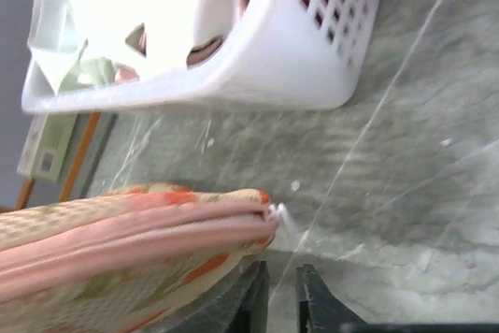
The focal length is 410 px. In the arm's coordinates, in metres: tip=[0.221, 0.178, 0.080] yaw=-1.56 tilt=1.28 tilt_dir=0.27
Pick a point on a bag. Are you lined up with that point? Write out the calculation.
Bag: at (82, 267)
Where the gripper would land if lowered vertically: (385, 294)
Offset right in the image ≈ -0.020 m
Offset up in the image ≈ -0.005 m, after correcting for the viewing angle (in raw pixels, the point is above the landing spot)
Image right, in the arm's axes = (cos(yaw), sin(yaw)) = (cos(-1.56), sin(-1.56)) = (0.011, -1.000)
Image up, in the arm's axes = (-sin(yaw), cos(yaw)) = (1.000, 0.011)
Move = offset right × image right + offset up × image up = -0.020 × (0.011, -1.000) + (-0.005) × (1.000, 0.011) = (-0.005, 0.020) m
Goal = tip + move = (0.221, 0.178) + (-0.005, 0.020) = (0.216, 0.198) m
Length of the move = √((-0.005)² + 0.020²) = 0.021 m
Lined up (within 0.02 m)? 0.021 ≥ 0.02, so no
